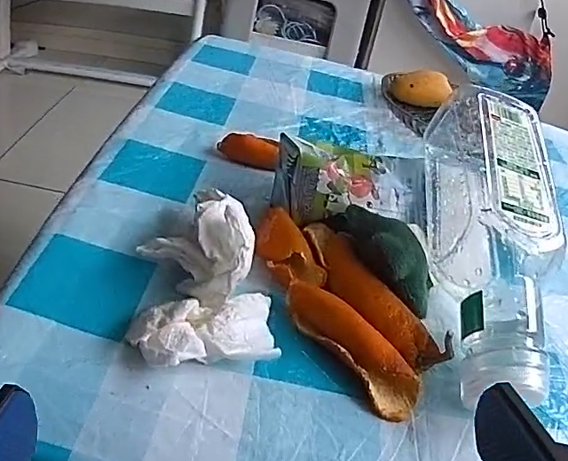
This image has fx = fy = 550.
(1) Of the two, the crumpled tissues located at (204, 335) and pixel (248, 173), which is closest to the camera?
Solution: crumpled tissues located at (204, 335)
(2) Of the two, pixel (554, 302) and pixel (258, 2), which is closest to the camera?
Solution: pixel (554, 302)
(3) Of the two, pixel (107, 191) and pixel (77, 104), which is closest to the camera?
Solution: pixel (107, 191)
